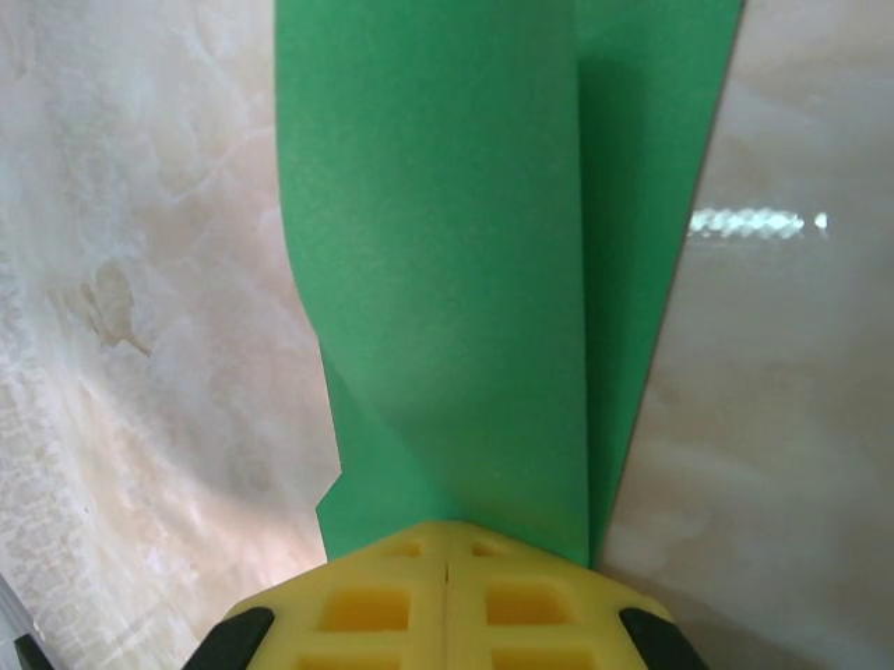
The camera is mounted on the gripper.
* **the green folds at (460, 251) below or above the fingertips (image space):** above
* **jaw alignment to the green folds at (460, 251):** 1 millimeter to the right / 51 millimeters up
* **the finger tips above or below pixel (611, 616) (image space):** above
